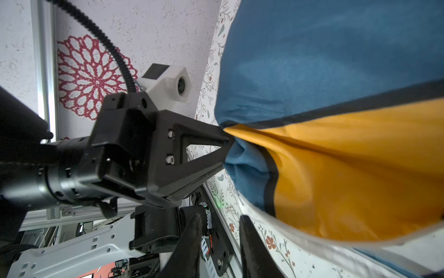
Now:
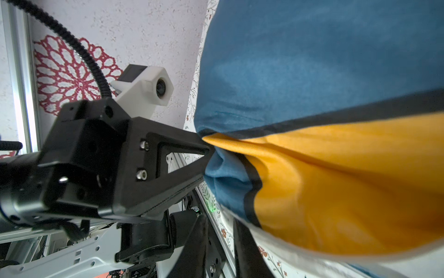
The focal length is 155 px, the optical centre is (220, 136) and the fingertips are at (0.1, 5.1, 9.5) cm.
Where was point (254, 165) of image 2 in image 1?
[271, 155]
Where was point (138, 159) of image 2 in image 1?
[167, 146]
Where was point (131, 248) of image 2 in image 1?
[144, 237]
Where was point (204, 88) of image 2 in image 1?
[227, 85]
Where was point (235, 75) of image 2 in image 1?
[258, 73]
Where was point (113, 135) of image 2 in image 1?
[146, 124]
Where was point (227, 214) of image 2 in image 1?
[244, 202]
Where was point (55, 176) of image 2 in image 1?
[105, 154]
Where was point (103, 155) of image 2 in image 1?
[137, 141]
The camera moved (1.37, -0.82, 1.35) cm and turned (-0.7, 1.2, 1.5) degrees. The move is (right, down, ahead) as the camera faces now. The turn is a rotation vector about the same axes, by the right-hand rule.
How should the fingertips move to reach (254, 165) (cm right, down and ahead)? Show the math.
Match in image 1: (271, 155)
Lens distortion: small
With the camera's turn undone = (271, 155) rotated by (0.7, -1.2, -1.5) degrees = (268, 152)
Disparity in x = 268 - 254 = 14 px
Pixels from centre = 268 - 220 = 48 px
Depth = (focal length * move right - pixels from centre * move ahead) / disparity = (155 * 1.37 - 48 * 1.35) / 14 = (212.35 - 64.8) / 14 = 147.55 / 14 = 10.5 cm
Right of the camera ~ 2.3 cm
Down from the camera ~ 1.8 cm
From the fingertips = (right, down, depth) - fingertips = (2.3, 1.8, 10.5) - (0.1, 5.1, 9.5) = (2.2, -3.3, 1.0) cm
Between the fingers? no
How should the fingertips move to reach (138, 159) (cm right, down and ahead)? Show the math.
Match in image 1: (167, 146)
Lens distortion: small
With the camera's turn undone = (167, 146) rotated by (0.7, -1.2, -1.5) degrees = (164, 146)
Disparity in x = 164 - 138 = 26 px
Pixels from centre = 164 - 220 = -56 px
Depth = (focal length * move right - pixels from centre * move ahead) / disparity = (155 * 1.37 - (-56) * 1.35) / 26 = (212.35 - (-75.6)) / 26 = 287.95 / 26 = 11.1 cm
Right of the camera ~ -5.8 cm
Down from the camera ~ 1.5 cm
From the fingertips = (right, down, depth) - fingertips = (-5.8, 1.5, 11.1) - (0.1, 5.1, 9.5) = (-5.9, -3.6, 1.6) cm
Between the fingers? no
